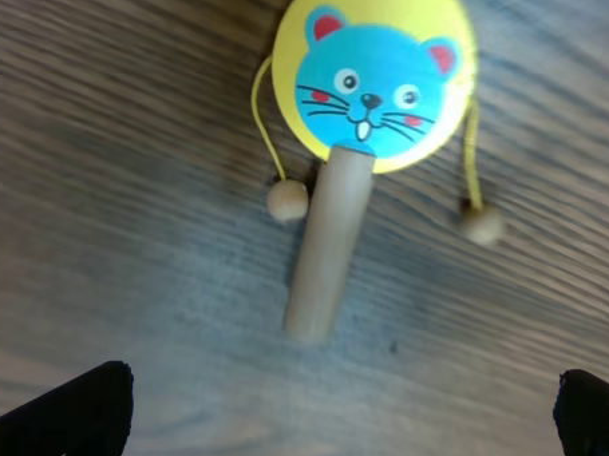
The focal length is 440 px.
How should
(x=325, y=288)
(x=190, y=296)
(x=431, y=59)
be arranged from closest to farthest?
(x=431, y=59) < (x=325, y=288) < (x=190, y=296)

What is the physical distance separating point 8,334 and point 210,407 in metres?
0.074

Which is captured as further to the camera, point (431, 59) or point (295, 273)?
point (295, 273)

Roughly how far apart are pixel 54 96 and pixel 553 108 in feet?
0.445

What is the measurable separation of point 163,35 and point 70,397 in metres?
0.086

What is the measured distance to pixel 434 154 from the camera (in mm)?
121

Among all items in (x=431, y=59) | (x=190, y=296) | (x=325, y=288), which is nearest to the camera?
(x=431, y=59)

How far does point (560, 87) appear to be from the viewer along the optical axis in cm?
11.0

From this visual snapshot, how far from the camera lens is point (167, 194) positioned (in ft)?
0.434

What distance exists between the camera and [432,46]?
0.328ft

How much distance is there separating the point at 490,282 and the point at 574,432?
0.059 m

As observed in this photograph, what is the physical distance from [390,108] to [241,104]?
1.60 inches

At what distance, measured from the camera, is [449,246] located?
0.132 metres

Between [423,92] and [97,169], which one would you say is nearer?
[423,92]

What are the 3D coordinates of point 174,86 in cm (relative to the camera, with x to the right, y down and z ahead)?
(-3.4, -3.8, 11.9)

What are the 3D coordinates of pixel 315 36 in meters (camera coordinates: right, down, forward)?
(0.003, -0.045, 0.102)

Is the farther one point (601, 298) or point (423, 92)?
point (601, 298)

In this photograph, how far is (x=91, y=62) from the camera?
0.388 feet

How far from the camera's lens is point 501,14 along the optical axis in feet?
0.343

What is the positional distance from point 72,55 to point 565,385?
14.3 cm

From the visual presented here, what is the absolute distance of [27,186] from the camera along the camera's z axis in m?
0.135

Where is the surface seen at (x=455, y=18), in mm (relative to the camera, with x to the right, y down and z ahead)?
(35, -49, 98)

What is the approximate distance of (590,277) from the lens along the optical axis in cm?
13.3
